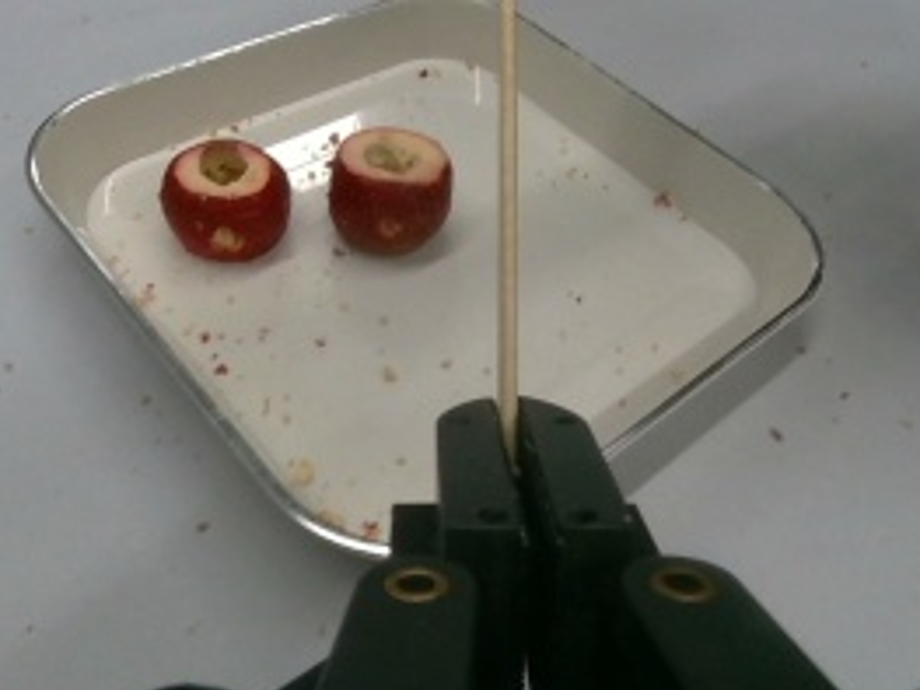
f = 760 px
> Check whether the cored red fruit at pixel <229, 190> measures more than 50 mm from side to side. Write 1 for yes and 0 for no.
0
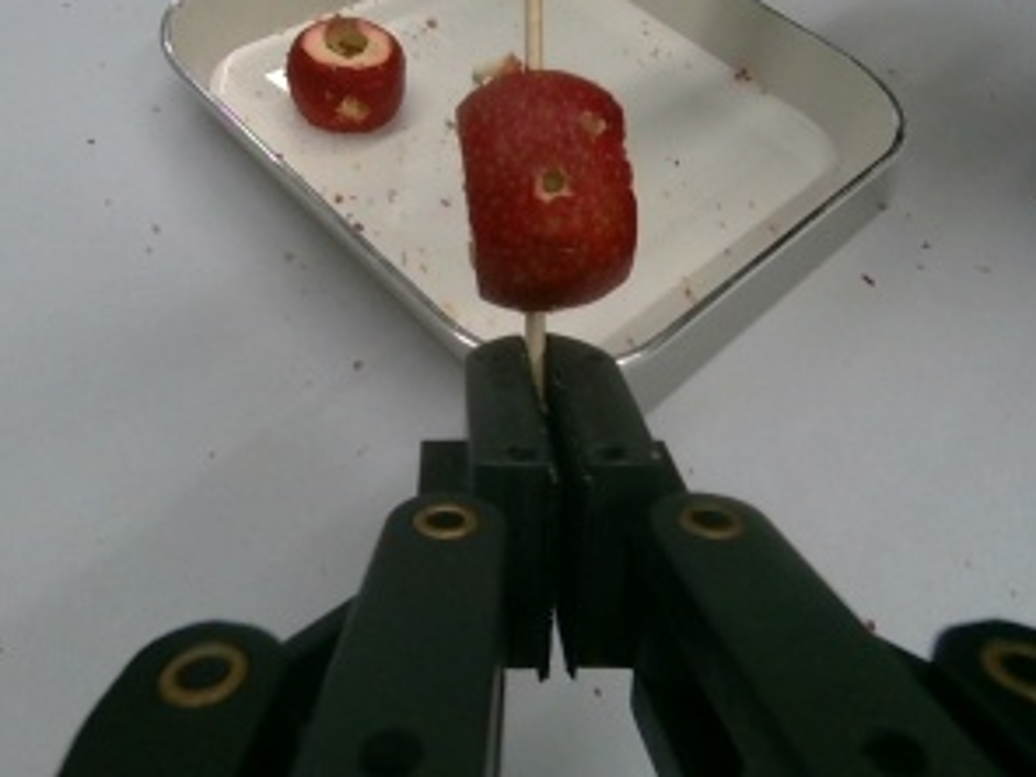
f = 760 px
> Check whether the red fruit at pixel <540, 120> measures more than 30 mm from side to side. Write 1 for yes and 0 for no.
0
